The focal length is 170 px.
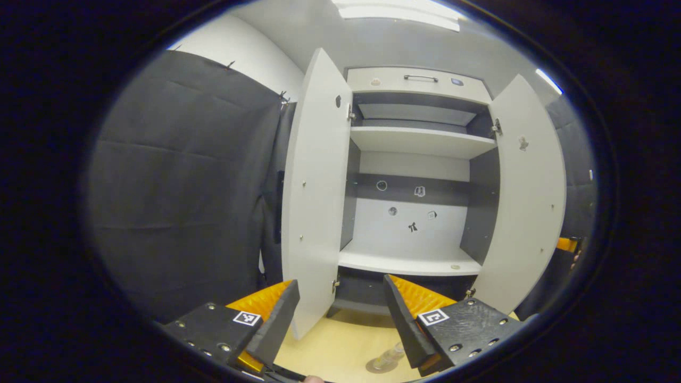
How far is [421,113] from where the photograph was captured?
0.584 m

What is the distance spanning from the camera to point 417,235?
27.15 inches

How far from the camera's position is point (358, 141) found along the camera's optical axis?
2.022 ft

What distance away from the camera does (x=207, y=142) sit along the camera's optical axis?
671 millimetres

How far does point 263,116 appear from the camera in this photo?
1.017 m

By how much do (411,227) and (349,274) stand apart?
390 millimetres

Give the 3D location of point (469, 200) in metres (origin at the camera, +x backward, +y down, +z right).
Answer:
(-0.592, 0.027, 0.570)

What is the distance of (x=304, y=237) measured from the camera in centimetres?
28.9

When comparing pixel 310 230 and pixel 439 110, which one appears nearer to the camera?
pixel 310 230

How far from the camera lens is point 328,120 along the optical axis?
1.124 ft

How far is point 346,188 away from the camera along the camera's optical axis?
587mm

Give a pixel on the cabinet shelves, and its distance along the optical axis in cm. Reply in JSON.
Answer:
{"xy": [410, 263], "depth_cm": 49.4}

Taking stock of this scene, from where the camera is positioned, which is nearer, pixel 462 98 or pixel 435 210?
pixel 462 98

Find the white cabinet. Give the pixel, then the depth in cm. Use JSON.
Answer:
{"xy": [417, 212], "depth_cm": 68.9}

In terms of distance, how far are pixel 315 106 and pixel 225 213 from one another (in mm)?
859

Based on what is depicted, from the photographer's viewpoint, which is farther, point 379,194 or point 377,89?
point 379,194

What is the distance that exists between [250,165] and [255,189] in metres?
0.176

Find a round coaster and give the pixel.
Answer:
(379, 365)

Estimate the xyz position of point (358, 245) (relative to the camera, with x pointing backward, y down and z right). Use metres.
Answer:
(-0.673, 0.238, 0.076)

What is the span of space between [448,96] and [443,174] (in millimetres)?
387
